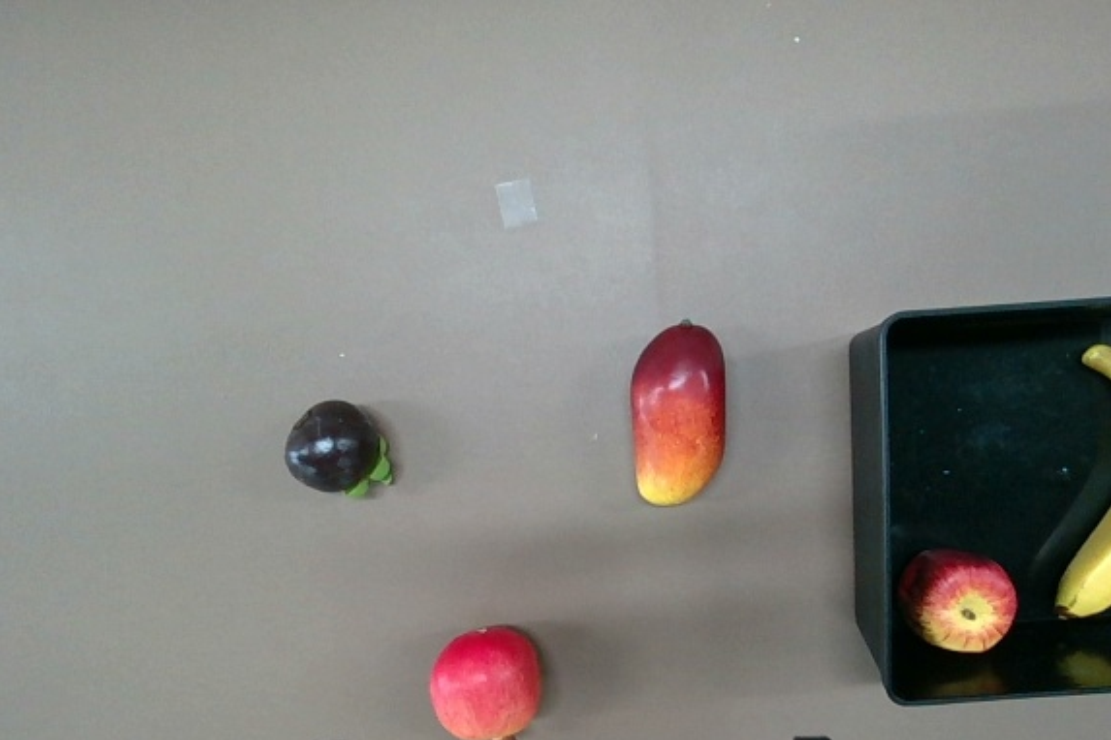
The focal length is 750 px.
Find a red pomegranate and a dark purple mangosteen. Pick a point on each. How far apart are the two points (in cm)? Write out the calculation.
Red pomegranate: pixel (485, 686), depth ~ 50.1 cm
Dark purple mangosteen: pixel (336, 446), depth ~ 49.1 cm
Offset across the image ~ 18.7 cm
Depth offset = 50.1 - 49.1 = 1.0 cm
Distance = sqrt(offset across the image**2 + depth offset**2) = sqrt(18.7**2 + 1.0**2) = 18.7 cm
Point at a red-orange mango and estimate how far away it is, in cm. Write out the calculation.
Location: (679, 415)
Edge pixels: (678, 324), (678, 504)
Span in pixels = 504 - 324 = 180 px
Real span ~ 11.8 cm
Distance from the camera = focal length * real span / span in pixels = 750 * 11.8 / 180 = 49.2 cm
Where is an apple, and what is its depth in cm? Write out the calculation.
Location: (956, 599)
Edge pixels: (945, 650), (969, 554)
Span in pixels = sqrt((969 - 945)**2 + (650 - 554)**2) = 99 px
Real span ~ 6.6 cm
Distance from the camera = focal length * real span / span in pixels = 750 * 6.6 / 99 = 50.0 cm
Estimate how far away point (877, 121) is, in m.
0.50
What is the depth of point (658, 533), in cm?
54.8
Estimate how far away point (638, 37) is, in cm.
49.3
